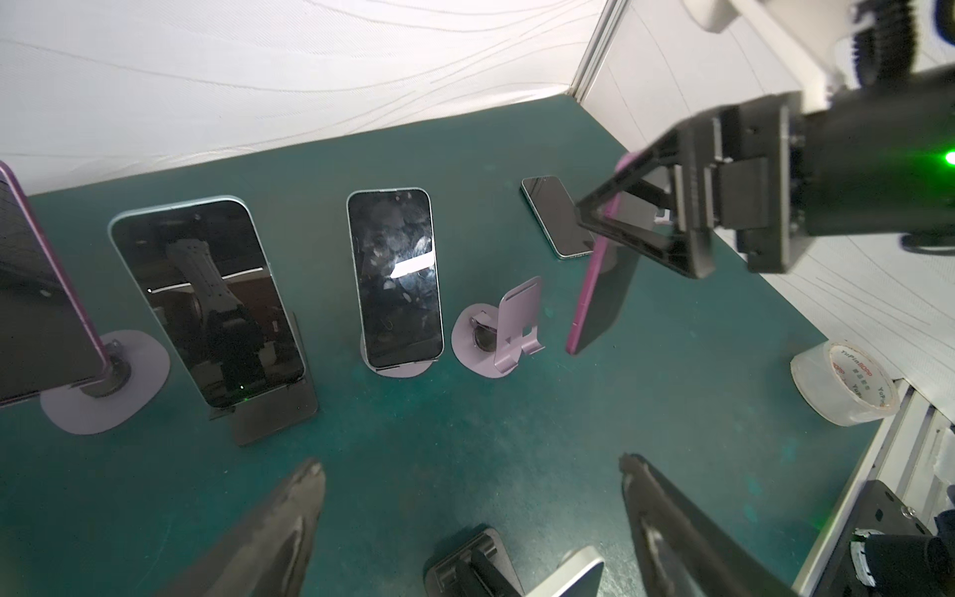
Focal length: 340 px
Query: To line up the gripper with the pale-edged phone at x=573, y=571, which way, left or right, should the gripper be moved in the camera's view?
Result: Right.
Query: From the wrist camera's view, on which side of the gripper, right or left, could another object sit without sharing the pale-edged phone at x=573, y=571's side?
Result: Left.
